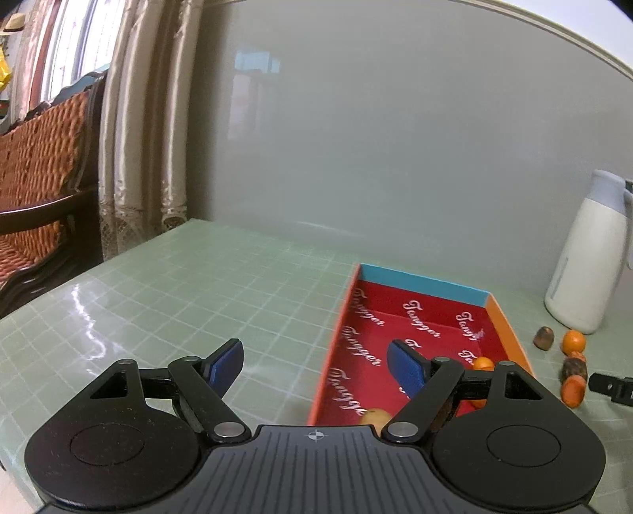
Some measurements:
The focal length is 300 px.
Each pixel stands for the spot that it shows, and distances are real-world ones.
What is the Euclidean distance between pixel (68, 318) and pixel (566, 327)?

71.3 cm

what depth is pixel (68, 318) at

24.3 cm

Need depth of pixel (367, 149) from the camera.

49.6 cm

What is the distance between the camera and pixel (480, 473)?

4.1 cm

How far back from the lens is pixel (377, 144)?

48.6 cm

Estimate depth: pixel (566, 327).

36.1 cm

